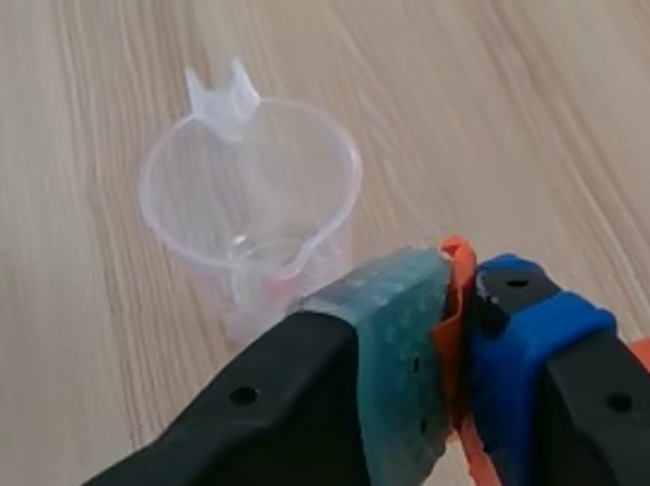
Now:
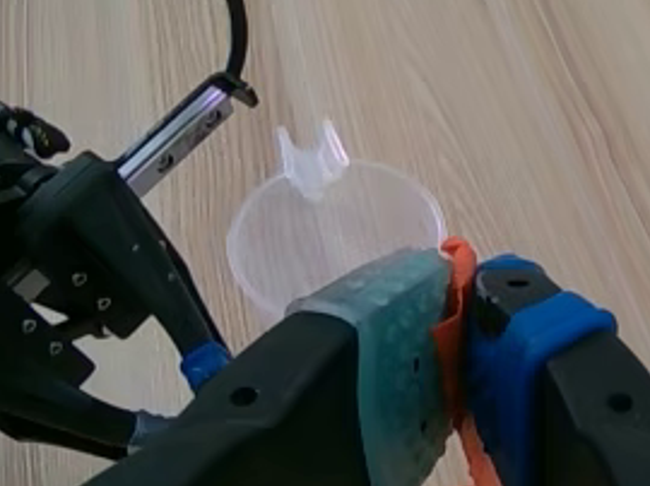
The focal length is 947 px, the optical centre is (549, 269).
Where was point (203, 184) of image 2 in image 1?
[111, 129]
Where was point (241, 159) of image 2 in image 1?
[149, 103]
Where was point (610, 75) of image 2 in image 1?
[528, 1]
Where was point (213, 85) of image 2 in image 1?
moved
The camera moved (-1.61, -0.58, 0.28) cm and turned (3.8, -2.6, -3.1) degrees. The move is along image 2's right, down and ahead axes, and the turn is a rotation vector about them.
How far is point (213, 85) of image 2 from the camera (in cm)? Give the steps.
Match in image 1: it moved, so can't triangulate
Estimated depth ≈ 28.5 cm
